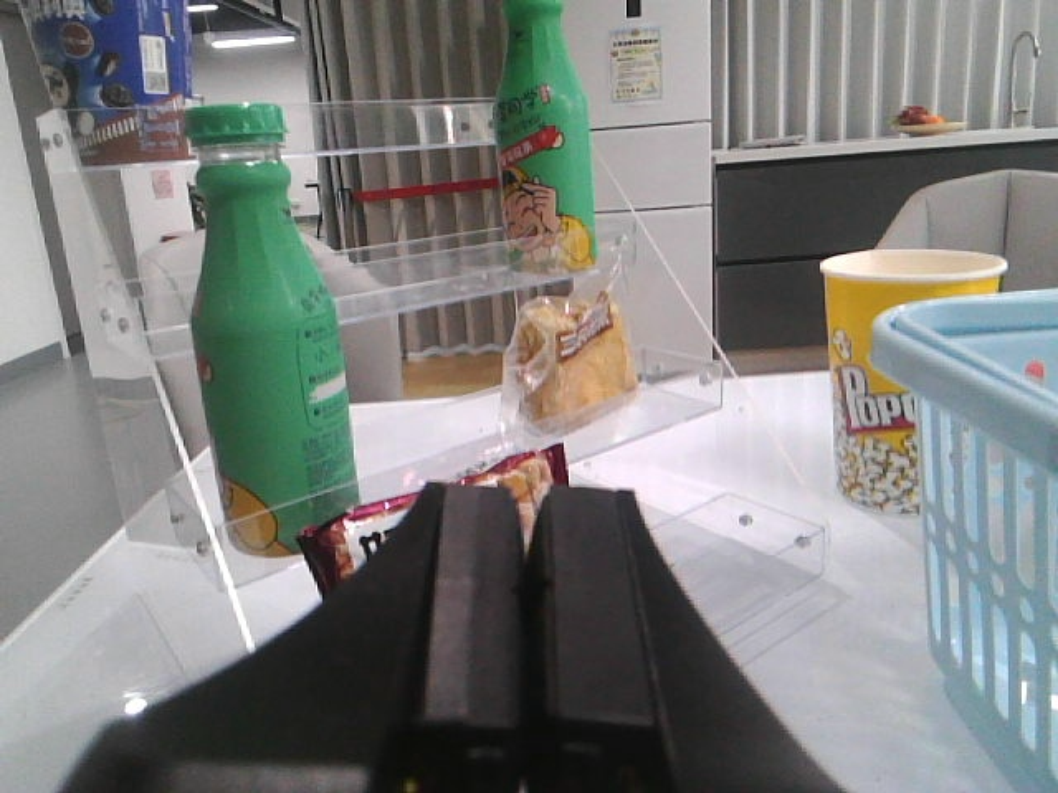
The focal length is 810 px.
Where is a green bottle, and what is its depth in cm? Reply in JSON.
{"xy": [266, 331], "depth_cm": 35.7}
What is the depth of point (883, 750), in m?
0.377
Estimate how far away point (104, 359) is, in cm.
43.9
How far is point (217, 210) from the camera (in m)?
0.356
